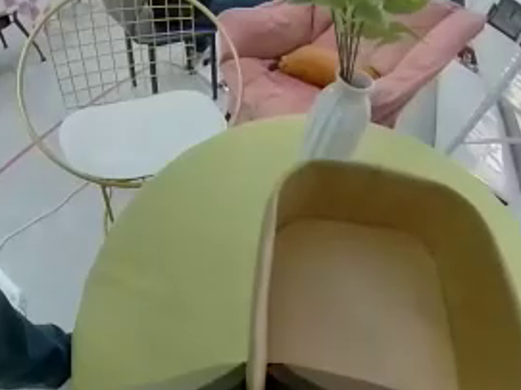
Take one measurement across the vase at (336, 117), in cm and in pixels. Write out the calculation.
True span ≈ 5.0 cm
Endpoints: (314, 106), (362, 130)
Apparent span = √((362 − 314)² + (130 − 106)²) = 54 px
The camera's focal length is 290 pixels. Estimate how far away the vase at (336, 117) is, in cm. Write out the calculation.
Distance from the camera = focal length × true span / apparent span = 290 × 5.0 / 54 = 26.9 cm
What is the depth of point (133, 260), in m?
0.25
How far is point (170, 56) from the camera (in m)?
1.67
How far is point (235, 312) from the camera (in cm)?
23.7
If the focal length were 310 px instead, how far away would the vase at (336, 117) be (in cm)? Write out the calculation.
Distance from the camera = focal length × true span / apparent span = 310 × 5.0 / 54 = 28.7 cm
